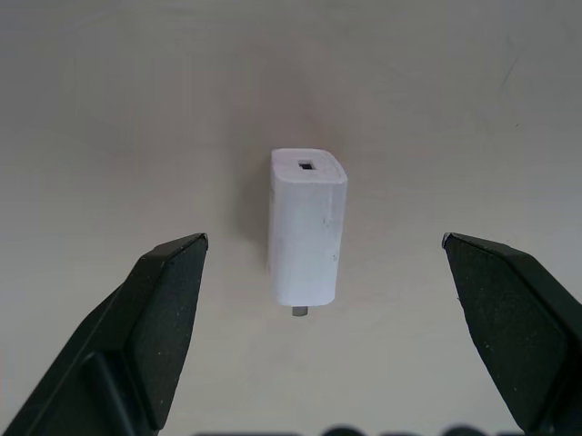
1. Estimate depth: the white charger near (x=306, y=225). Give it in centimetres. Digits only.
12.2
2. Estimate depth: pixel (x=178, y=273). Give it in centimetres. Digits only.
8.0
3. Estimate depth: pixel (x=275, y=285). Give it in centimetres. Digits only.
13.4
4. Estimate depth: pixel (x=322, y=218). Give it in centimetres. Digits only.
12.1
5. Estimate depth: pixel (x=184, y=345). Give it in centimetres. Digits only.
8.2
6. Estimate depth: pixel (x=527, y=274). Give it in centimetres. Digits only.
7.2
